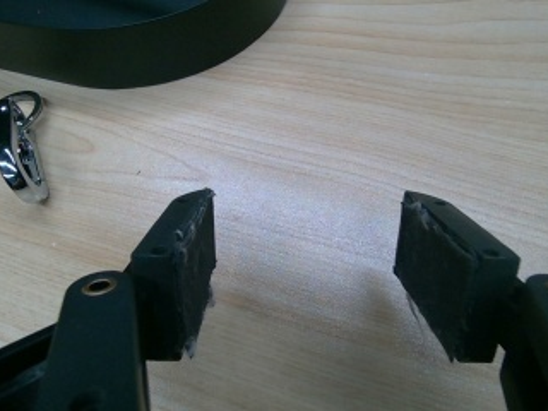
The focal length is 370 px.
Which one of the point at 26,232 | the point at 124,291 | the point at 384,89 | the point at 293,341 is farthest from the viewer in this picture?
the point at 384,89

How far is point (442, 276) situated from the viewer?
0.077 metres

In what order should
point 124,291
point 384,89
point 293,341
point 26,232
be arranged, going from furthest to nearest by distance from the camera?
point 384,89, point 26,232, point 293,341, point 124,291

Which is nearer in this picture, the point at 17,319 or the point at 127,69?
the point at 17,319

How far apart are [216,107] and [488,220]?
0.111m

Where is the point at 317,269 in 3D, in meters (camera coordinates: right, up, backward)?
(0.014, -0.021, -0.120)

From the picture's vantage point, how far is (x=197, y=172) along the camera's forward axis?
14.0 cm

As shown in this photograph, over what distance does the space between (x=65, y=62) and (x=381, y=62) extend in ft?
0.436

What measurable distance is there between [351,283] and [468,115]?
85mm

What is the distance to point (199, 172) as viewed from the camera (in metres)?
0.140

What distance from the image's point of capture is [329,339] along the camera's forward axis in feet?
0.358

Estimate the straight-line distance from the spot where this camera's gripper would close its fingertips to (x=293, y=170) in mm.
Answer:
32

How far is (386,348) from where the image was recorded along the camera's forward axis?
107 millimetres

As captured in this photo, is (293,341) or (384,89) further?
(384,89)

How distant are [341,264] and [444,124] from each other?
0.072m

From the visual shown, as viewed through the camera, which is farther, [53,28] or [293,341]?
[53,28]

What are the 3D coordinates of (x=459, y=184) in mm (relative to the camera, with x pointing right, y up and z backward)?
(66, 8, -131)

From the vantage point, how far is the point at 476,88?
0.499ft

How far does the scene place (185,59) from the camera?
0.157 metres

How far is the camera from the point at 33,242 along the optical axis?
13.0 centimetres

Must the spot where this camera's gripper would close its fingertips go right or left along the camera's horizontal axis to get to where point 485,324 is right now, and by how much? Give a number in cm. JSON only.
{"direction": "right", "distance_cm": 3.1}

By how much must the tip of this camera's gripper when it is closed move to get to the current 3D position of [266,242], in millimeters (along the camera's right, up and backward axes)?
(-12, -6, -13)

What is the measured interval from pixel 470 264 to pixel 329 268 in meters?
0.055

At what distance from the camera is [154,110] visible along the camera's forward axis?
15.6cm

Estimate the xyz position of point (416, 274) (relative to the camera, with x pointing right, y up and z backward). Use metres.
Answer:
(0.034, -0.017, -0.088)

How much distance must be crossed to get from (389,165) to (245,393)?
90mm

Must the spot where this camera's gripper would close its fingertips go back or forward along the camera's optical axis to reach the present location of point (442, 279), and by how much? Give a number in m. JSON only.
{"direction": "back", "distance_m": 0.035}
